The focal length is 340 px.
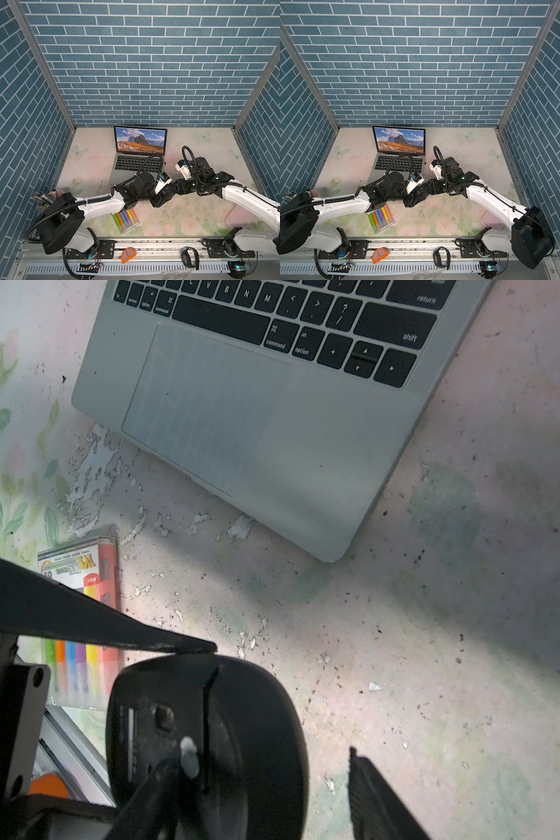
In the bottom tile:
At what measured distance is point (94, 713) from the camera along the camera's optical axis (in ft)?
0.965

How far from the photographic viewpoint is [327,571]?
0.211m

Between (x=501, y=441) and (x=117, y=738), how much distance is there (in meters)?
0.208

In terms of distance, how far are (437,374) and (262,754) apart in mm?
191

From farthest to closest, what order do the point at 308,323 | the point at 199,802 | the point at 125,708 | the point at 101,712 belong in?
the point at 101,712, the point at 308,323, the point at 125,708, the point at 199,802

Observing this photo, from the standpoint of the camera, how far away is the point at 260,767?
0.081 metres

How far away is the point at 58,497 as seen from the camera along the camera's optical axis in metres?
0.342

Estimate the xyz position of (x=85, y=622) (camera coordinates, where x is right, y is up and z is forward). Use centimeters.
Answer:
(-6.0, -1.8, 10.0)

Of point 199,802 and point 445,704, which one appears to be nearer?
point 199,802

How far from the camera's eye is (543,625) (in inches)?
6.48

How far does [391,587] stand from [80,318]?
38.7 cm

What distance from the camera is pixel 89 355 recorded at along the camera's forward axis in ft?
1.048

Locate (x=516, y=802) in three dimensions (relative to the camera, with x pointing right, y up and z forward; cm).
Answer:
(11.0, -10.6, 16.3)

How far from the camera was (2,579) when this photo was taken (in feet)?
0.292

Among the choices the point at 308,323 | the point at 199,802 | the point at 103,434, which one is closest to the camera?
the point at 199,802

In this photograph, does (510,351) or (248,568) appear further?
(248,568)

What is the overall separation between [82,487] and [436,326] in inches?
12.21

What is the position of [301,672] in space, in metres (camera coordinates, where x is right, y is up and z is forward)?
(0.012, -0.067, 0.213)

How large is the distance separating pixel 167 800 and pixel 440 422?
0.199 m

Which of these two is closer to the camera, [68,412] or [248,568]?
[248,568]

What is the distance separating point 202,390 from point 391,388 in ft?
0.436

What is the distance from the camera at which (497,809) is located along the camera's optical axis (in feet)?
0.542

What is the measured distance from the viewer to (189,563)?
0.259m
